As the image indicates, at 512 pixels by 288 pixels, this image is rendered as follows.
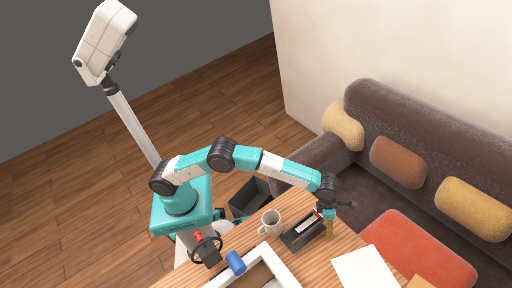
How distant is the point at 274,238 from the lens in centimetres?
124.8

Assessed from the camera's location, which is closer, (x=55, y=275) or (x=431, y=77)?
(x=431, y=77)

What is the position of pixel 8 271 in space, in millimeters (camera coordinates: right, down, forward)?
(-1905, 981, 2268)

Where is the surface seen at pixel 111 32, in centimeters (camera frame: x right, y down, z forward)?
(-43.3, -33.4, 88.4)

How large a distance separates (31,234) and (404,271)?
2.825 m

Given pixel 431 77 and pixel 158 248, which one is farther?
pixel 158 248

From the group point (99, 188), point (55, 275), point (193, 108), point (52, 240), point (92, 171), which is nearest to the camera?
point (55, 275)

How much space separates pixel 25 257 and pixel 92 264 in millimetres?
638

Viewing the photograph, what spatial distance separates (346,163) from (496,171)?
0.805 metres

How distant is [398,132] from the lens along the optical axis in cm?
145.0

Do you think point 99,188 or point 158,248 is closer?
point 158,248

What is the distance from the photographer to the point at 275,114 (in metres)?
3.038

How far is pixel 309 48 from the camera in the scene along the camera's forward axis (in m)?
2.156

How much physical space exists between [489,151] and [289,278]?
36.46 inches

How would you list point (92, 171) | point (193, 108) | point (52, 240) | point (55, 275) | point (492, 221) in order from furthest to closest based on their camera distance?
point (193, 108)
point (92, 171)
point (52, 240)
point (55, 275)
point (492, 221)

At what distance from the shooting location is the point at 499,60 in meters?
1.180

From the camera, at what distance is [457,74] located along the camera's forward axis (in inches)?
53.10

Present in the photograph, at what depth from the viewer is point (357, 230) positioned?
1.615 m

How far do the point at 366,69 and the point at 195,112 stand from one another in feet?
6.733

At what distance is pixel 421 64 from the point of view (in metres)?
1.473

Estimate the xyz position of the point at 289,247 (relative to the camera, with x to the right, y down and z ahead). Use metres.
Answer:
(0.135, 0.418, 1.190)

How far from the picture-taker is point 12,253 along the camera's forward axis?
2385 mm

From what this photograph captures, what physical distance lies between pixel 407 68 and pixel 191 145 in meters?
2.038
